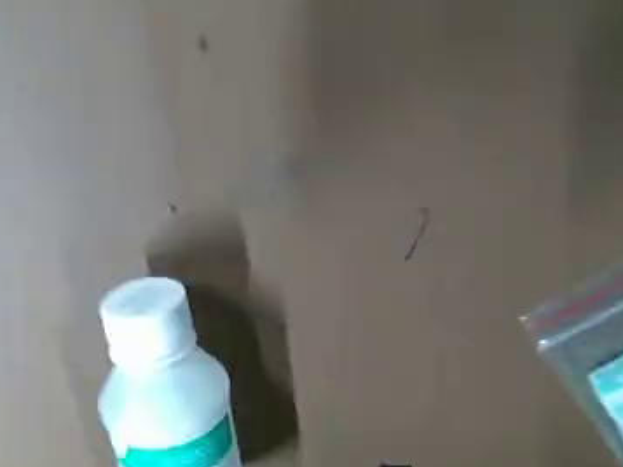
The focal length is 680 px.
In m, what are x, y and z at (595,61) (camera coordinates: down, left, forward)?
(-0.054, -0.089, 0.225)

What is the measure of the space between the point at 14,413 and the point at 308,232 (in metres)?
0.140

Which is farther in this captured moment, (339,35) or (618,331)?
(618,331)

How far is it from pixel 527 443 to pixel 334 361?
0.090 metres

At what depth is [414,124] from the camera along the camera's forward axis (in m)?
0.227

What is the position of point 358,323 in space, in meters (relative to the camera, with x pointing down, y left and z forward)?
(0.034, -0.017, 0.256)

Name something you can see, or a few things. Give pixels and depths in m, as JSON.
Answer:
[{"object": "disinfectant", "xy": [166, 424], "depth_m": 0.218}]

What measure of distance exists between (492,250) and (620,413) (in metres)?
0.090

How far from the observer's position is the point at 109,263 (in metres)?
0.238

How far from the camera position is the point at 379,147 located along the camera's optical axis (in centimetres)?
22.9

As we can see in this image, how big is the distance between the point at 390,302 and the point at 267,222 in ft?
0.181

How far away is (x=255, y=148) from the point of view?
225 mm

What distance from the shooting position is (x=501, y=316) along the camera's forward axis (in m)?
0.260

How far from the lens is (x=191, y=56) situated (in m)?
0.211

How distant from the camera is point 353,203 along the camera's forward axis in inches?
9.32

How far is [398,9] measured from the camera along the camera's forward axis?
21.2cm

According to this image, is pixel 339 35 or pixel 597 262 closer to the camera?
pixel 339 35

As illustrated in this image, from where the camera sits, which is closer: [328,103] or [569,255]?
[328,103]
